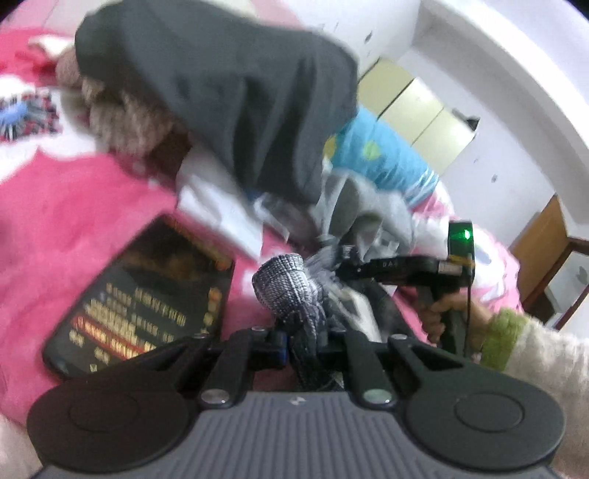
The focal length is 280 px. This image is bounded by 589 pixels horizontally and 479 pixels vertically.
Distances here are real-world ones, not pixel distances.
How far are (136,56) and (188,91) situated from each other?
0.071m

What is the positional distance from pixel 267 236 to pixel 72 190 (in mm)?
237

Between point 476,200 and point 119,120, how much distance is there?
2724 millimetres

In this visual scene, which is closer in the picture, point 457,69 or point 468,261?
point 468,261

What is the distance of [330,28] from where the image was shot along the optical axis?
123.7 centimetres

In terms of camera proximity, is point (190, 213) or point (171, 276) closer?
point (171, 276)

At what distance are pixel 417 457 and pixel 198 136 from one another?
25.2 centimetres

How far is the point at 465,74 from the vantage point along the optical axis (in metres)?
1.949

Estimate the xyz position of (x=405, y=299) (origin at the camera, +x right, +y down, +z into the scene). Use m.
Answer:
(0.280, 0.117, 0.656)

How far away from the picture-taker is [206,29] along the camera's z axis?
0.661 ft

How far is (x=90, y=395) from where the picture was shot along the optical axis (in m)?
0.049

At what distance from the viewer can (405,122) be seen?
189.9cm

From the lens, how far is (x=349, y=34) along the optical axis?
1.395 metres

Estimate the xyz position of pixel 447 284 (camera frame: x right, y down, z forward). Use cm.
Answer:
(19.8, 4.0, 31.9)

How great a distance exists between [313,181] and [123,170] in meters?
0.200

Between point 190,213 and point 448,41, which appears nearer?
point 190,213

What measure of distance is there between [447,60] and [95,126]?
312.3 cm

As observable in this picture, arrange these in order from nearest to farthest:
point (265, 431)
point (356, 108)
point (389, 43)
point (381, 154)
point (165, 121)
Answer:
point (265, 431), point (165, 121), point (356, 108), point (381, 154), point (389, 43)

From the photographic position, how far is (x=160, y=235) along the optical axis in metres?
0.176

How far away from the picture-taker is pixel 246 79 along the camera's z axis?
21.1cm

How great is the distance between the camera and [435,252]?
0.545 meters

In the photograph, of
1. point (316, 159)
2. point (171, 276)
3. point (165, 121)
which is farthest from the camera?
point (316, 159)

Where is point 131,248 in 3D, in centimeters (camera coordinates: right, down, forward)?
(-10.0, -0.3, 14.7)
